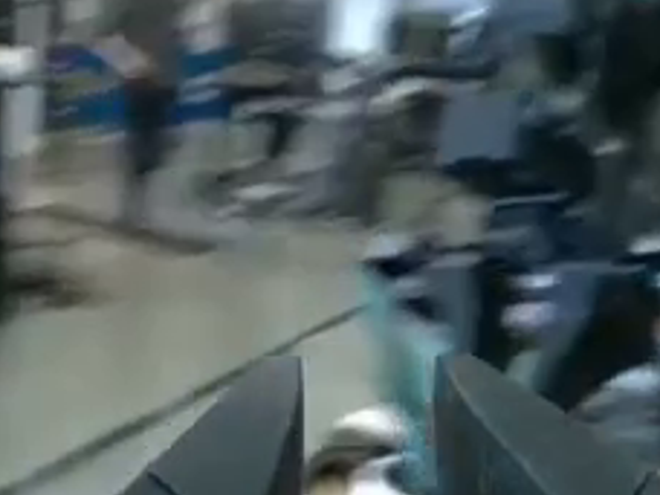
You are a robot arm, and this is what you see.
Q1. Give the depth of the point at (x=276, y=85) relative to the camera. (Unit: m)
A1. 5.077

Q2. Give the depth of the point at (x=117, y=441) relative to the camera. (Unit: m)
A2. 3.072

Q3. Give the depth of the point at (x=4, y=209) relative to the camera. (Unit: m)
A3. 3.952

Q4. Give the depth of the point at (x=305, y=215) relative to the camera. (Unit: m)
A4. 5.235

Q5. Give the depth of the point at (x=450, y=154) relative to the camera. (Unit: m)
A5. 0.402

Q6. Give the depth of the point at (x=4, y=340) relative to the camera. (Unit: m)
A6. 3.875

